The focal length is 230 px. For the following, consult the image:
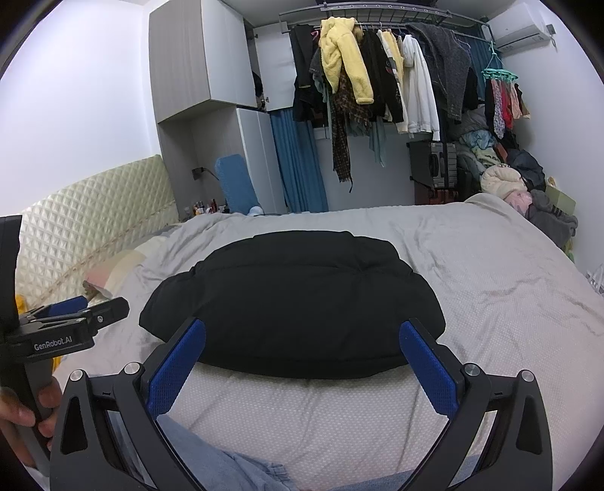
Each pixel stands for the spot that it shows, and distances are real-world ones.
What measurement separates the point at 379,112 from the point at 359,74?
1.151ft

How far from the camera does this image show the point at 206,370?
0.38 metres

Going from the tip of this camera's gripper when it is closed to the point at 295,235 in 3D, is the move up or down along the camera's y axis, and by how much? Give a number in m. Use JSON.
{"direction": "up", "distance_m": 0.074}

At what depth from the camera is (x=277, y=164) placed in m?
2.23

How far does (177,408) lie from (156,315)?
0.18 metres

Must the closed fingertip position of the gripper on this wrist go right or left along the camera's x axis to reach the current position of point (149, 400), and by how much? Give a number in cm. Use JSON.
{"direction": "left", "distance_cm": 5.3}

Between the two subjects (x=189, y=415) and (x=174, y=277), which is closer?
(x=189, y=415)

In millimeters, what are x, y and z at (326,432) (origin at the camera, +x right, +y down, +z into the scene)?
(39, 254, 255)

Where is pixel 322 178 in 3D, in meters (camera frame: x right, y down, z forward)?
(0.241, -0.782, 2.364)

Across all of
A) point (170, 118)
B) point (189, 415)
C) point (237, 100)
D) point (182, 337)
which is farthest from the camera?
point (237, 100)

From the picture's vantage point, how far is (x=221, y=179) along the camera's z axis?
1286 mm

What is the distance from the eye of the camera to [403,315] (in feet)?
0.99

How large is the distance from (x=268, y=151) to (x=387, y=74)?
50.66 inches

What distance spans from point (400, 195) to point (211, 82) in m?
2.15

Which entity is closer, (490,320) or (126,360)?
(490,320)

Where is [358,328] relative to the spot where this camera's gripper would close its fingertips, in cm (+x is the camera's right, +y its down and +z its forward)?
(8.0, 6.8, 17.1)

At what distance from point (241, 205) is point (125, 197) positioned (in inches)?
29.45

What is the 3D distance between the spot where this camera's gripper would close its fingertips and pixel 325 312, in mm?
202

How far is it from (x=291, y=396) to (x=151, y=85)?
1.86 metres

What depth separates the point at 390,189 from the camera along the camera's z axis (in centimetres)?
234.6

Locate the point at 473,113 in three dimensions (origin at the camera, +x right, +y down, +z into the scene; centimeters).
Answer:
(149.4, -119.1, 129.1)

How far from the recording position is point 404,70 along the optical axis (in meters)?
1.10

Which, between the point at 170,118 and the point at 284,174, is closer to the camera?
the point at 170,118

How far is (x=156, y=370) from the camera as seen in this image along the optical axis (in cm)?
6.6

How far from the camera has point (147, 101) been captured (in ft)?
3.60

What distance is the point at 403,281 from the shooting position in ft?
1.19

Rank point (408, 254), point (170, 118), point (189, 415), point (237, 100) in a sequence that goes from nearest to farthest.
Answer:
point (189, 415) → point (408, 254) → point (170, 118) → point (237, 100)
